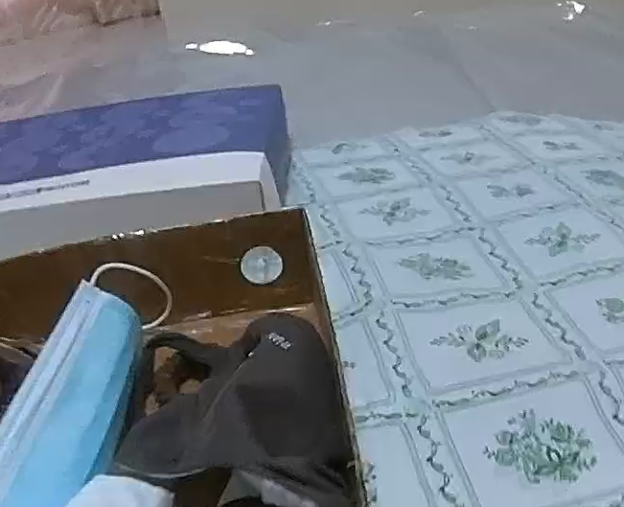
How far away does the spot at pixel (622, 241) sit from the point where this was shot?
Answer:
roughly 479 mm
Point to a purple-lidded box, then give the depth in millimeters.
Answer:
(84, 180), 527 mm
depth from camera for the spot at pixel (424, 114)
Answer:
roughly 776 mm
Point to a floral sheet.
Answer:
(621, 391)
